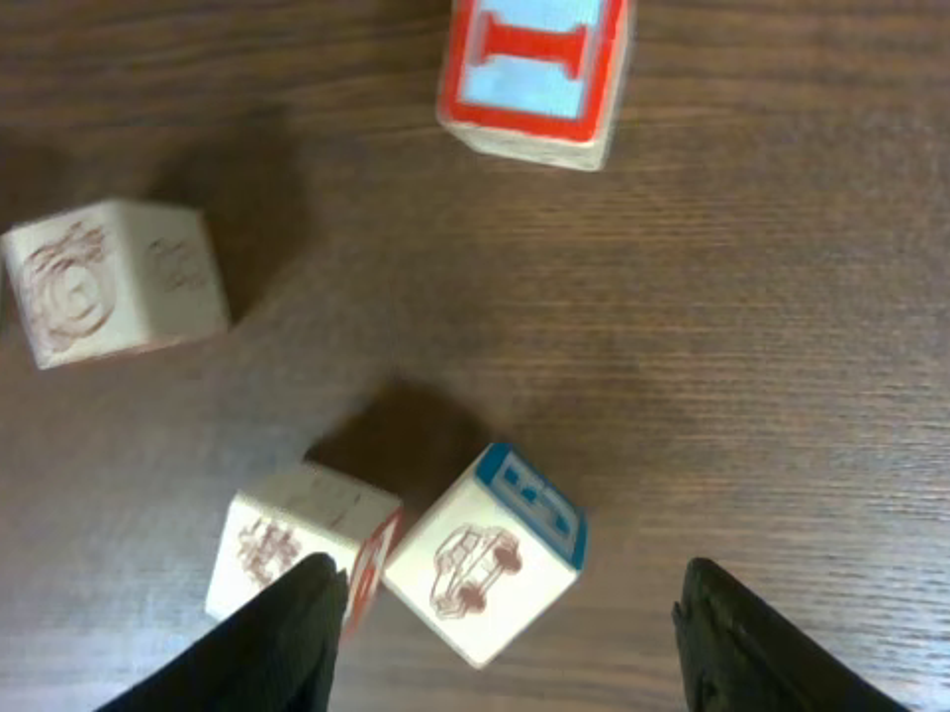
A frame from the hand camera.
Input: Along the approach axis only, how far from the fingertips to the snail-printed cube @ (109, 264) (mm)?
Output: About 57 mm.
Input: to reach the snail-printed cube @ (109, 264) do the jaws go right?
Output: no
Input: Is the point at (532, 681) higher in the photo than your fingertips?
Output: No.
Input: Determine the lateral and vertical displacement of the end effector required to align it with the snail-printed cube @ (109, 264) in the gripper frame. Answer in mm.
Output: Left 84 mm and up 33 mm.
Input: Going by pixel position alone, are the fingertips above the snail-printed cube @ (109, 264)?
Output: No.
